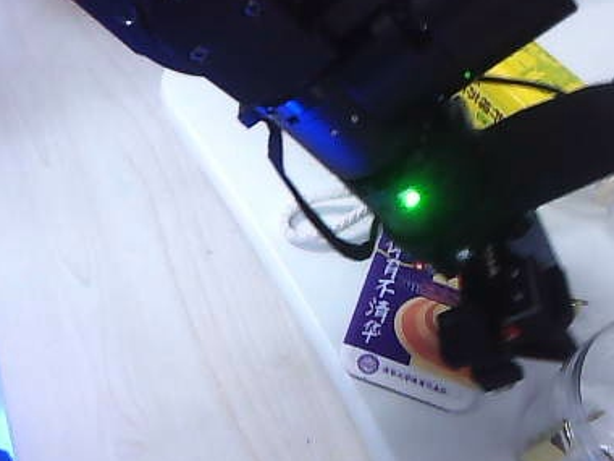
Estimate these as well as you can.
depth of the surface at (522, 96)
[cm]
43.0 cm

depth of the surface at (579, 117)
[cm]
27.4 cm

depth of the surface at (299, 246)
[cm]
40.5 cm

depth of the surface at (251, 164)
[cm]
43.9 cm

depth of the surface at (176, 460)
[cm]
38.3 cm

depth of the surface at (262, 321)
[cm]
43.9 cm

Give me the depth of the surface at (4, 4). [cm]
58.2 cm

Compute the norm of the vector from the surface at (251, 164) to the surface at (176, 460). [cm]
16.9 cm

